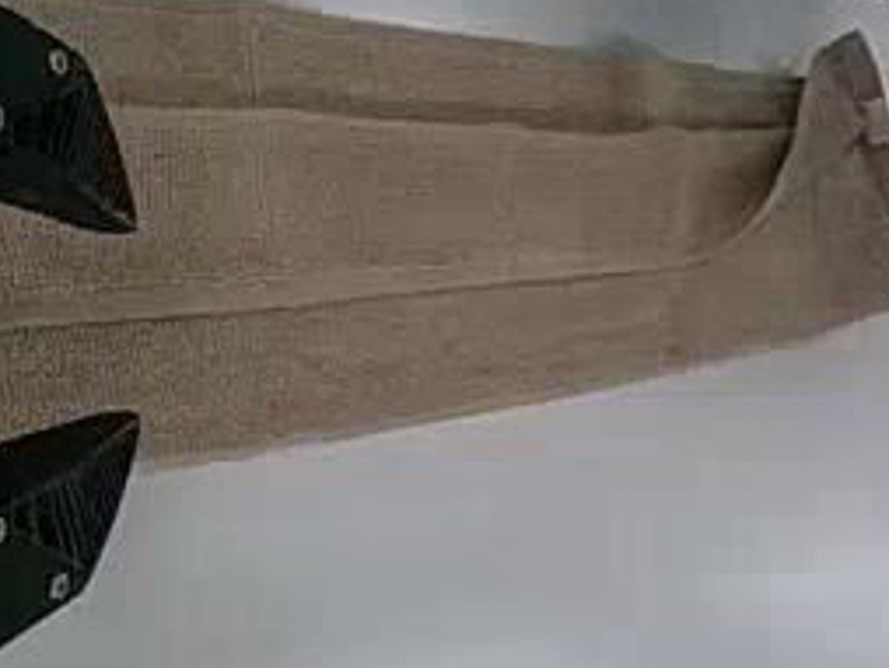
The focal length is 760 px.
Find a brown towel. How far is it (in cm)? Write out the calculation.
Position in the image: (477, 225)
Edge pixels: (332, 20), (355, 433)
Apparent size = sqrt((355 - 332)^2 + (433 - 20)^2) = 414 px
Real size ≈ 14.8 cm
Depth = focal length * real size / apparent size = 760 * 14.8 / 414 = 27.2 cm
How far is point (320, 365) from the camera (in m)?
0.263
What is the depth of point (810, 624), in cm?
43.6
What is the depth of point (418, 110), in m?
0.293
